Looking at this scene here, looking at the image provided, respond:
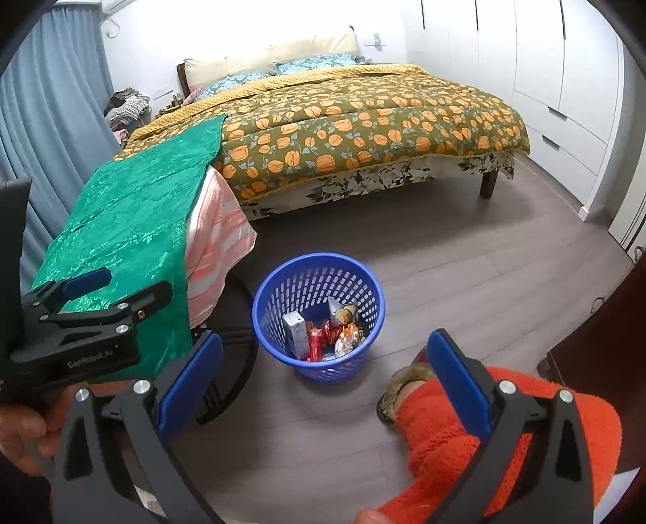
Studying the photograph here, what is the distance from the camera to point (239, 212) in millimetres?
626

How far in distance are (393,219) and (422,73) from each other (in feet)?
3.59

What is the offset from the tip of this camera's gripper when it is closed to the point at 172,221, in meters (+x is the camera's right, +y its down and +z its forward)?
(-0.223, -0.102, 0.184)

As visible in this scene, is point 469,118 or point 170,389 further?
point 469,118

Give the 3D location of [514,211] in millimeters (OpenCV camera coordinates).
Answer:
(911, -262, 912)

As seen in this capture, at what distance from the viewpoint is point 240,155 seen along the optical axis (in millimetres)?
603

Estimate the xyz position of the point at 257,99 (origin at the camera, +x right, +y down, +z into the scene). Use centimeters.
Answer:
(-30.0, -75.4, 91.0)

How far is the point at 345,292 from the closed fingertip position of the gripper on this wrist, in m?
0.48

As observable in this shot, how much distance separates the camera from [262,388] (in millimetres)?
604

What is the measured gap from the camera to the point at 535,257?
0.73 m

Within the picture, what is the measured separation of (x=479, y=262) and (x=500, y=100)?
745 millimetres

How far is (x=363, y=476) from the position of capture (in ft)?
1.40

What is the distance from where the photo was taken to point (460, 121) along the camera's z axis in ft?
2.08

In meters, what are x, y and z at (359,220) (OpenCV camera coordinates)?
(0.141, -0.183, 0.968)

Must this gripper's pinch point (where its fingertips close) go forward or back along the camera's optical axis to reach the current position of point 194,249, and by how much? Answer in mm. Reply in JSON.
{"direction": "forward", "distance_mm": 202}

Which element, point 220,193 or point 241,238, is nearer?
point 220,193

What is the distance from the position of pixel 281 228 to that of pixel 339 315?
1.727 feet

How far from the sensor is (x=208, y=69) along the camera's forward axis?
1577 mm

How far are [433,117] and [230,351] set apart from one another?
0.96 metres

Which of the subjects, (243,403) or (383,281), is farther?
(383,281)

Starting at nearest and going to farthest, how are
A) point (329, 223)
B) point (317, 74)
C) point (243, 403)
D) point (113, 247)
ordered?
point (113, 247) → point (243, 403) → point (329, 223) → point (317, 74)

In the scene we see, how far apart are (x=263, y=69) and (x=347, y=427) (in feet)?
8.35

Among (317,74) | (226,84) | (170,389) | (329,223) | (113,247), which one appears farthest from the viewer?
(226,84)

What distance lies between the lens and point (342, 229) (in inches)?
37.15

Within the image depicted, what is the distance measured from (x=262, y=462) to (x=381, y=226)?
88.3 cm

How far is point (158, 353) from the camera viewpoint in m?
0.25

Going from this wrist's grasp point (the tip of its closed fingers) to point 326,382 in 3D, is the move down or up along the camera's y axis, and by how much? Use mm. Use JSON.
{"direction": "down", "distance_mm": 261}
